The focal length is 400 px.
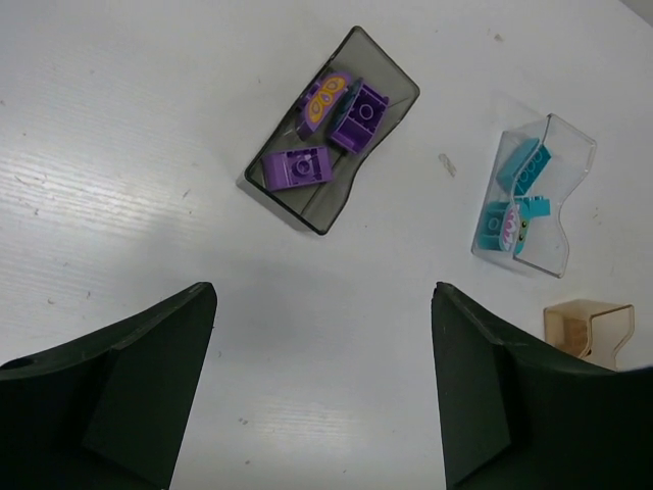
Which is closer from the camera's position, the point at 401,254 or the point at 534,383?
the point at 534,383

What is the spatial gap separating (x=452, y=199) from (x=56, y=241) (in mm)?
380

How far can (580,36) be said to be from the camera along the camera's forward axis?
1.689 ft

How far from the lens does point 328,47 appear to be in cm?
38.3

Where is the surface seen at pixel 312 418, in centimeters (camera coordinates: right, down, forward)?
(-1.4, 16.7, 39.4)

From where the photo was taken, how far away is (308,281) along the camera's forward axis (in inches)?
15.16

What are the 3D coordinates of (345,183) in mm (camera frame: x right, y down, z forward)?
(18, -63, 386)

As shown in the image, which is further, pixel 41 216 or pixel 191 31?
pixel 191 31

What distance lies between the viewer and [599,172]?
543 millimetres

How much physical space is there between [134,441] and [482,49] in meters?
0.51

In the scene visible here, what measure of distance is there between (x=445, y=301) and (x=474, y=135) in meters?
0.38

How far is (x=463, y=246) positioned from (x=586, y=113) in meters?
0.27

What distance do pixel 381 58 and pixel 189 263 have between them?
0.24 meters

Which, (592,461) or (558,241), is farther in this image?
(558,241)

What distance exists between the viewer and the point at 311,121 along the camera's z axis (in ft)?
1.13

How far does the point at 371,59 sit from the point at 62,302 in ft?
1.05

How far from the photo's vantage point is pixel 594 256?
54.5cm

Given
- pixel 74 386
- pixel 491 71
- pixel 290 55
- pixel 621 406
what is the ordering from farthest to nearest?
pixel 491 71, pixel 290 55, pixel 74 386, pixel 621 406

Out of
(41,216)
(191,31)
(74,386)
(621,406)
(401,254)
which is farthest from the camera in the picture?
(401,254)

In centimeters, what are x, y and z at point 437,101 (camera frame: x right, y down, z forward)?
(12.0, -16.0, 43.4)

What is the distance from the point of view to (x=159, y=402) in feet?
0.34

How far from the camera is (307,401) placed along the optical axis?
0.39 m

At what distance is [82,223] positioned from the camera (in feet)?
1.02
